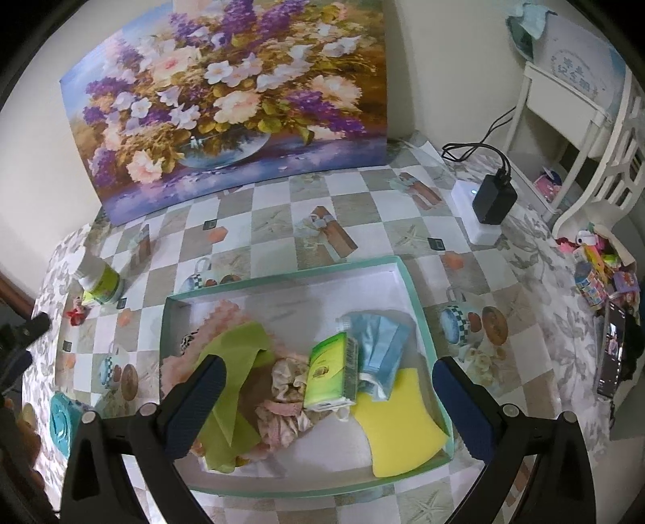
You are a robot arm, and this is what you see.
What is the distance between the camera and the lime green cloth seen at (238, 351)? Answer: 7.8 inches.
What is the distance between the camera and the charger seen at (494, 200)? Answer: 10.1 inches.
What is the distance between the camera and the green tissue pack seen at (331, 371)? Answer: 7.9 inches.
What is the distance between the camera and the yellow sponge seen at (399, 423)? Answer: 7.5 inches.
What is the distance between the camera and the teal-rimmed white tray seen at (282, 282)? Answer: 11.2 inches.
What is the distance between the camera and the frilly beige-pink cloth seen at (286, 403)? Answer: 8.0 inches.
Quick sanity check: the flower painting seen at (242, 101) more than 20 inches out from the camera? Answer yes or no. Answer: No.
